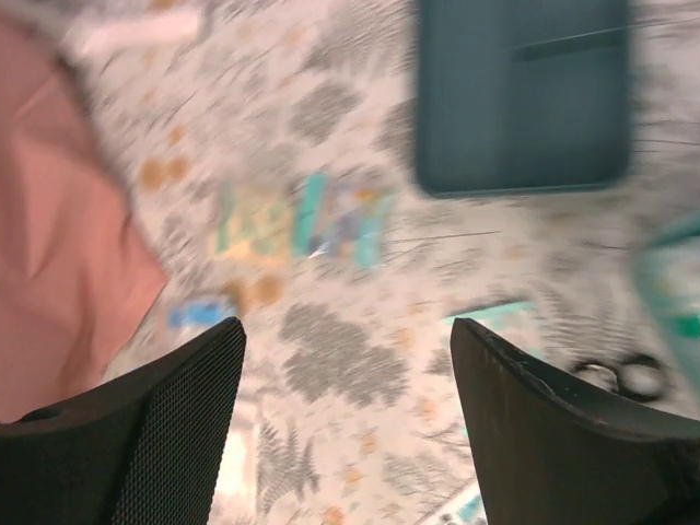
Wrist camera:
camera-nearest of the spot at pixel (127, 311) and the spot at pixel (310, 457):
The spot at pixel (310, 457)
foreground pick, the spot at pixel (619, 117) vs the spot at pixel (354, 165):
The spot at pixel (619, 117)
the spot at pixel (413, 247) or the spot at pixel (206, 466) farther away:
The spot at pixel (413, 247)
the spot at pixel (494, 47) z-depth:
37 centimetres
d(the spot at pixel (494, 47), the spot at pixel (354, 165)):
15 centimetres
distance from the spot at pixel (619, 117) to the spot at pixel (310, 457):
37 centimetres
